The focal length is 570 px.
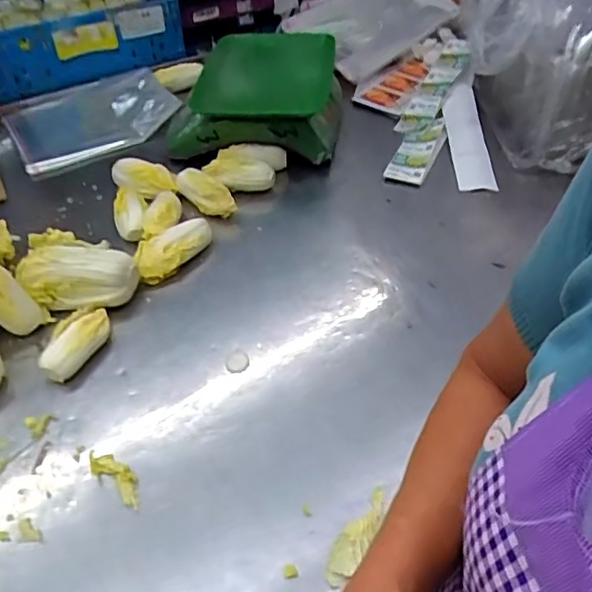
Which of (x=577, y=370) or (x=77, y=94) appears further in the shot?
(x=77, y=94)

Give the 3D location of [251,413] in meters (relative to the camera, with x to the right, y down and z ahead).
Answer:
(-0.051, 0.133, 0.648)

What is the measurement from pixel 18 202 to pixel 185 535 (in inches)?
26.54

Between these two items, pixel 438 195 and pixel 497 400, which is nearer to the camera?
pixel 497 400

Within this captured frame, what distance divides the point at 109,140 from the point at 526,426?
37.96 inches

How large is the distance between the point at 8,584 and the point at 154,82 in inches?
36.94

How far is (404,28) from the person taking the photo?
3.678 ft

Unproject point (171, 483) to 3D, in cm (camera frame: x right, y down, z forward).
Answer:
(-12.8, 19.2, 58.8)

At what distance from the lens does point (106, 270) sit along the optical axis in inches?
28.94

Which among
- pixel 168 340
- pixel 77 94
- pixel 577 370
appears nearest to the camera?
pixel 577 370

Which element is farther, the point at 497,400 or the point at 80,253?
the point at 80,253

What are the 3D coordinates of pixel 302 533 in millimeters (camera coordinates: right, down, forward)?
(7, 227, 548)

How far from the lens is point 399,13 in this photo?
112.0 cm

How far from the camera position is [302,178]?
0.94 m

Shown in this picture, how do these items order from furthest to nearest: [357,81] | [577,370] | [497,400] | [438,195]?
[357,81], [438,195], [497,400], [577,370]

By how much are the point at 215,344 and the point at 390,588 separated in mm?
432

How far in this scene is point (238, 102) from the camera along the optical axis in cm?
85.8

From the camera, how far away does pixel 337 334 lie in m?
0.71

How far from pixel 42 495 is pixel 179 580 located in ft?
0.57

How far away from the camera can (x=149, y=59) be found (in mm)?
1173

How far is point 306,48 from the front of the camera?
899 millimetres

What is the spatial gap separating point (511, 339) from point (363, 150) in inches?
24.33

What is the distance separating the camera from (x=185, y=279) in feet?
2.61
